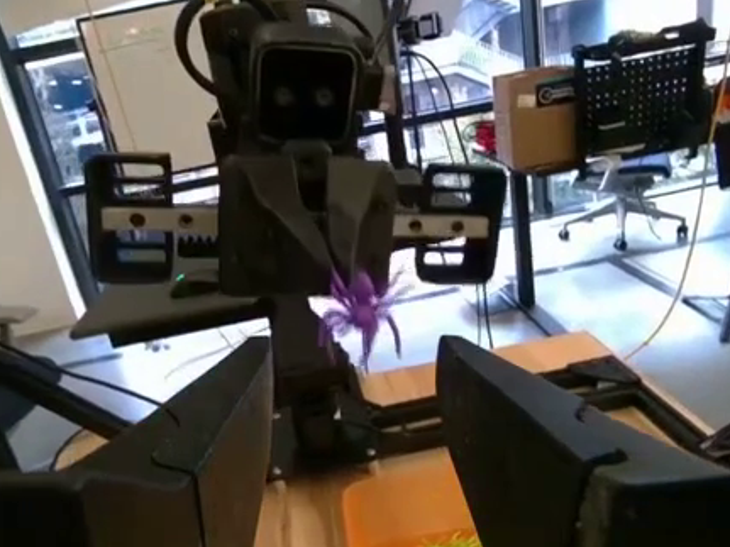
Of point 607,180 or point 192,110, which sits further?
point 607,180

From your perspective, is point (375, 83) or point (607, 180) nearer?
point (375, 83)

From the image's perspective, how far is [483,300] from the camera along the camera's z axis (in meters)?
2.872

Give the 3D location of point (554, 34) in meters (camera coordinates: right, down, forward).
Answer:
(1.173, -1.494, 3.517)

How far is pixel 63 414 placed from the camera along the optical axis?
1.830 ft

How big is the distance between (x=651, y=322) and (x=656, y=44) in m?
1.136

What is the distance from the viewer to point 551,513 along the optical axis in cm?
6.9

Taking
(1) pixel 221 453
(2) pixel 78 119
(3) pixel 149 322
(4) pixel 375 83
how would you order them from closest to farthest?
(1) pixel 221 453, (4) pixel 375 83, (3) pixel 149 322, (2) pixel 78 119

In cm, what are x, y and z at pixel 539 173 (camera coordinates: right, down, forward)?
(67.5, -39.3, 221.8)

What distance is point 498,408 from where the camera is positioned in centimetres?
8.1

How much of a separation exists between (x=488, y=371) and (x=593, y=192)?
366.8 cm

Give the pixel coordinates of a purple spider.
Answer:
[361, 314]

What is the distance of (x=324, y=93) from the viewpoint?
0.251m

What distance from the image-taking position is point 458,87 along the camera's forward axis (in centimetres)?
351.8

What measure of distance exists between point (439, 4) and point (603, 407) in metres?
2.696

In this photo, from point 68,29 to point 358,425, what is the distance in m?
3.371

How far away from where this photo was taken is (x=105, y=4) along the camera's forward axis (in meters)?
2.992

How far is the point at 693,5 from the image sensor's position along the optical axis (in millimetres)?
3552
